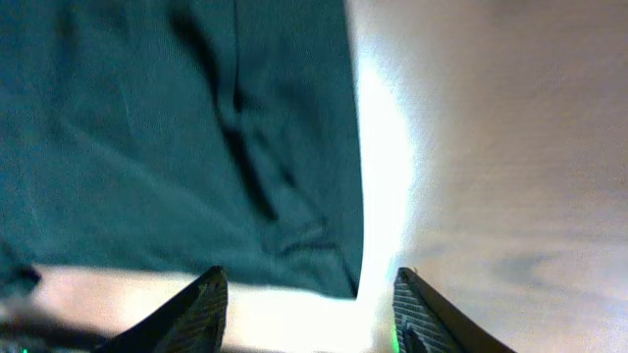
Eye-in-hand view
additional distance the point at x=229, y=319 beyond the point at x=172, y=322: 0.288 m
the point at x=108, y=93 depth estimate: 0.203 m
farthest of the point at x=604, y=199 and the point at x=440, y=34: the point at x=604, y=199
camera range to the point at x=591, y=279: 0.223 m
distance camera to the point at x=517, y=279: 0.236 m
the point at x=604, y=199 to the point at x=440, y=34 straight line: 0.142 m
